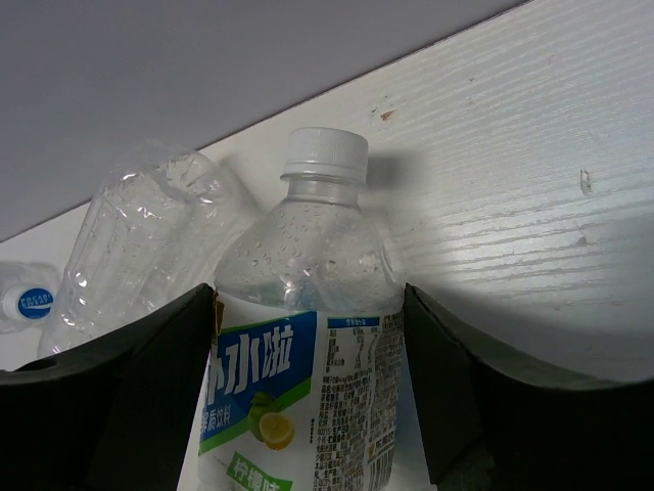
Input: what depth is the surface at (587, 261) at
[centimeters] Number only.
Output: 12.9
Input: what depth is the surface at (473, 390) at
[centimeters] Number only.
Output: 8.1
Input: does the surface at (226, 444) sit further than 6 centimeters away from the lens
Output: Yes
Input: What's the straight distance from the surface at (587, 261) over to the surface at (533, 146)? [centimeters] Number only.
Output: 4.2
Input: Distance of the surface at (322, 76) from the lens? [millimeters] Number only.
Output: 175
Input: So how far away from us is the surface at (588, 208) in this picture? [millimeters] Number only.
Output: 129
